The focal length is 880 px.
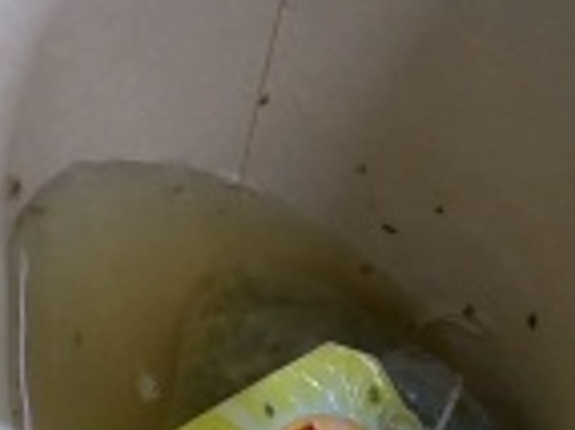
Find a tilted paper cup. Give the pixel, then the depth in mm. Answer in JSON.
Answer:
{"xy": [335, 186], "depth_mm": 130}

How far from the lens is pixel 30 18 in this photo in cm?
8.8

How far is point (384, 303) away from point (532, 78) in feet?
0.17

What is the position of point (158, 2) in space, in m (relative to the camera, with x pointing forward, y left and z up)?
(0.097, 0.014, 0.024)

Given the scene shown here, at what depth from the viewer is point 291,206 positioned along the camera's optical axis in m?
0.13

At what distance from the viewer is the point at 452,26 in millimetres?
100

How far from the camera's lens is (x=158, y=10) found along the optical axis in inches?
3.86

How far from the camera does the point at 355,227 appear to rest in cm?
13.5

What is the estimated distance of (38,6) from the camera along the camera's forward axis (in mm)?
88

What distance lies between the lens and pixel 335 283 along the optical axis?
0.456 feet

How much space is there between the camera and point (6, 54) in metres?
0.09

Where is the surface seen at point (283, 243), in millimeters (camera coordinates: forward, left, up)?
(136, 1, -4)
